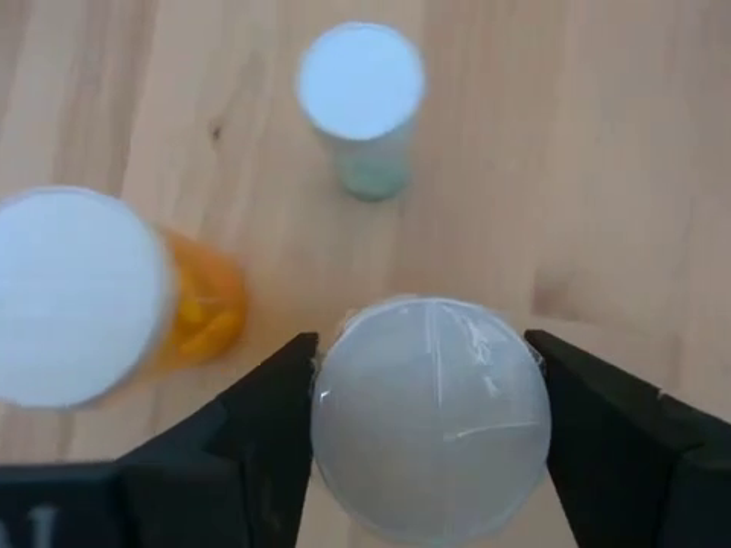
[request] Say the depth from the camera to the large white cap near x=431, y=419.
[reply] The camera is 8.3 cm from the large white cap near x=431, y=419.
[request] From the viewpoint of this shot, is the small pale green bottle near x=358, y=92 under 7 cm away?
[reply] No.
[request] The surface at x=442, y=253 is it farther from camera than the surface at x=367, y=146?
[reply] Yes.
